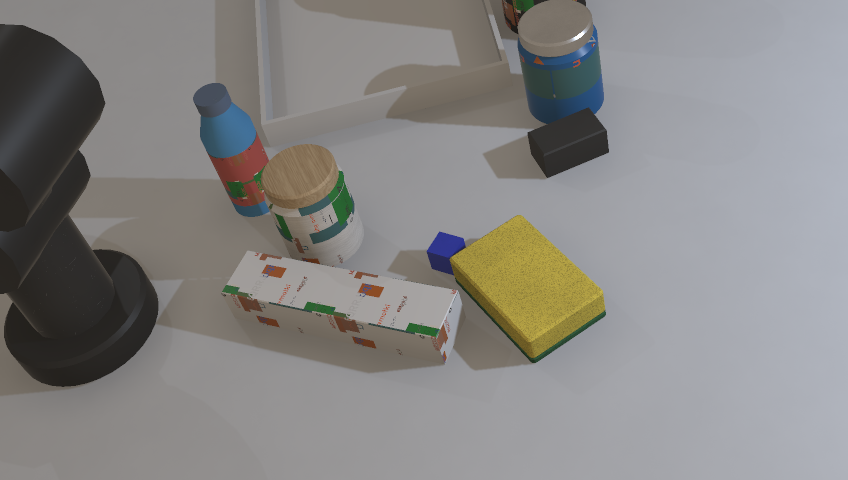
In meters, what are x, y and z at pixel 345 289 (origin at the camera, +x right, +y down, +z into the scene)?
(-0.064, 0.040, 0.872)

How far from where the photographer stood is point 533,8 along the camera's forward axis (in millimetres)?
963

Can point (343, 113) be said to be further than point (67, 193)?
Yes

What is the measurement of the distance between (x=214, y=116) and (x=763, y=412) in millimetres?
504

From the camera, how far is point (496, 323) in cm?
85.9

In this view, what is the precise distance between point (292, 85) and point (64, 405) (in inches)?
15.89

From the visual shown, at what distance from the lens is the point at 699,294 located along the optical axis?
84.3cm

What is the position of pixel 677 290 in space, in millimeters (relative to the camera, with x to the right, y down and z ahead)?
(200, 40, 850)

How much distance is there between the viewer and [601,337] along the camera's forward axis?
835mm

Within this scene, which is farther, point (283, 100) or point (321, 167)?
point (283, 100)

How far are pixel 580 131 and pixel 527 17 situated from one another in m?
0.112

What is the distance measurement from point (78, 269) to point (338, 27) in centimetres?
43.2

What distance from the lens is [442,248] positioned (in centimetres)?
89.8

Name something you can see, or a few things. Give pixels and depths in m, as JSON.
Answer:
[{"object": "box", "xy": [346, 306], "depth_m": 0.860}]

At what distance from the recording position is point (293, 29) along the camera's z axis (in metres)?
1.182

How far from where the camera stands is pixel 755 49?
1.013 meters

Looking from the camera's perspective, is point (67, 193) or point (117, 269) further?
point (117, 269)

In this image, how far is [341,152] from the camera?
103.8 cm
